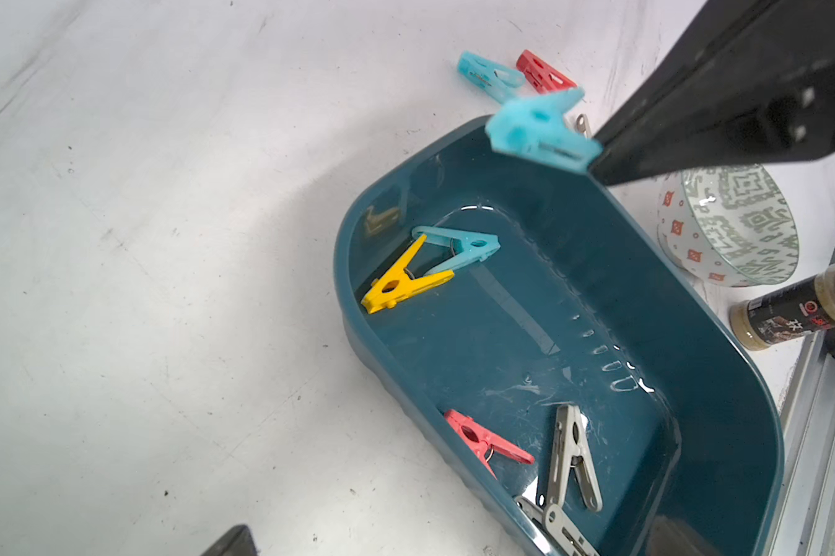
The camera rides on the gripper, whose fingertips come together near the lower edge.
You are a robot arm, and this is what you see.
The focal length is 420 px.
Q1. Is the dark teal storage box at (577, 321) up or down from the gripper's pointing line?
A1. down

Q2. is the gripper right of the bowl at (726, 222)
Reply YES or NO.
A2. NO

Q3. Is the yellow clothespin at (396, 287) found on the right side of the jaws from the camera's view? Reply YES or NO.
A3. NO

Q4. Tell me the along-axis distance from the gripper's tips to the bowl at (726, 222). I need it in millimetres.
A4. 286

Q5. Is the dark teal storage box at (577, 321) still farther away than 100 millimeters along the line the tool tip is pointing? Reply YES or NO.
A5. YES

